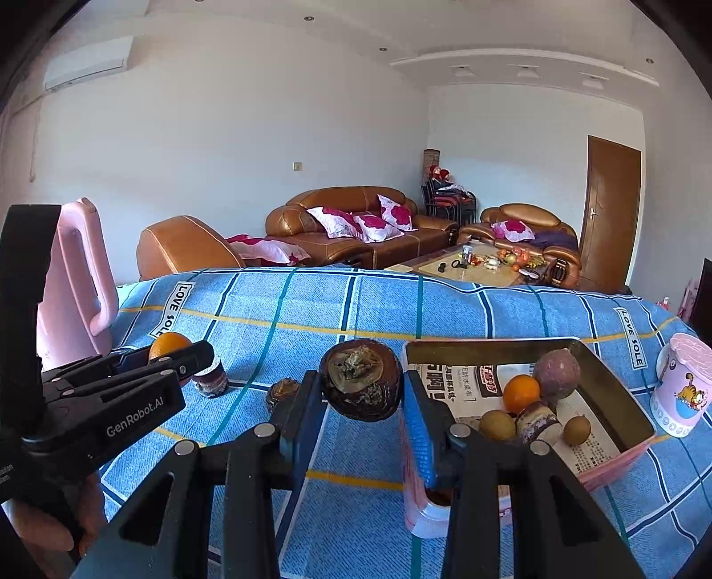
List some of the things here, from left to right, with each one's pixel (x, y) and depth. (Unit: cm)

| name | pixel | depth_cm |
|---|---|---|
| brown leather sofa | [178, 244] | 91.3 |
| pink white pillow | [246, 246] | 131.9 |
| brown leather sofa | [291, 222] | 223.2 |
| pink white pillow | [336, 223] | 214.8 |
| pink white pillow | [374, 229] | 238.2 |
| pink white pillow | [397, 215] | 289.3 |
| pink white pillow | [513, 230] | 280.0 |
| orange tangerine | [521, 390] | 19.0 |
| purple round fruit | [557, 373] | 18.4 |
| brown leather sofa | [567, 262] | 231.1 |

